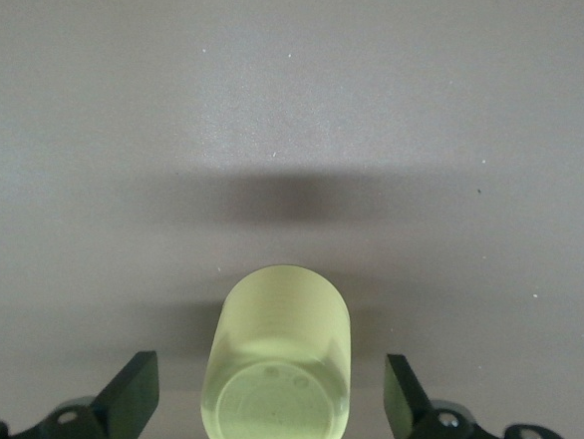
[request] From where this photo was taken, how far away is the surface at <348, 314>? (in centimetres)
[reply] 22 cm.
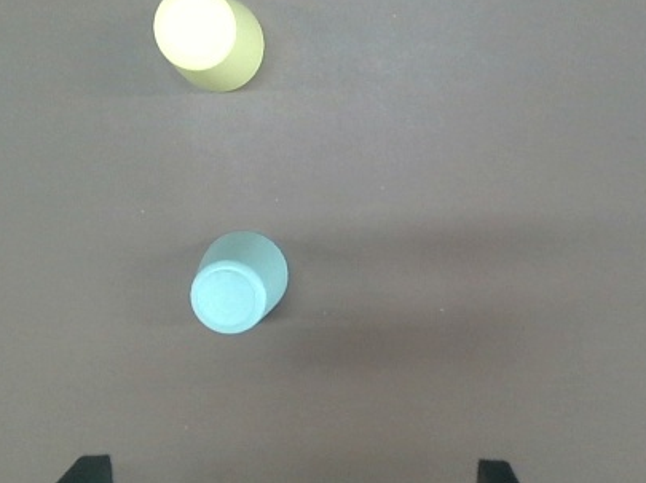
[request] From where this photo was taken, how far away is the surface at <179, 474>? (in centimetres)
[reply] 57 cm.
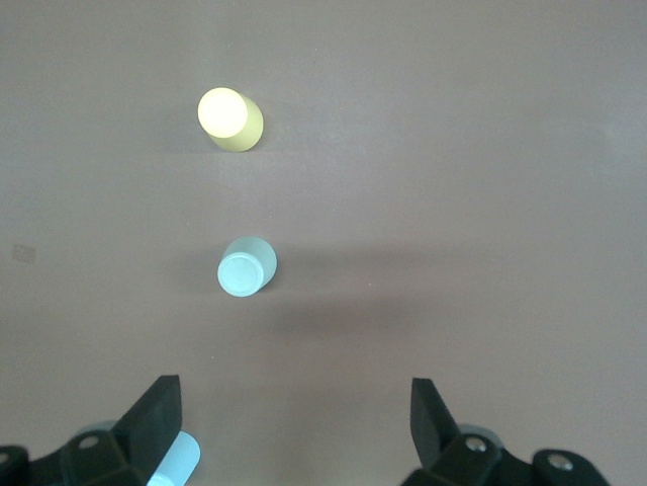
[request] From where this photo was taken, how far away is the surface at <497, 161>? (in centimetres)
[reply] 55 cm.
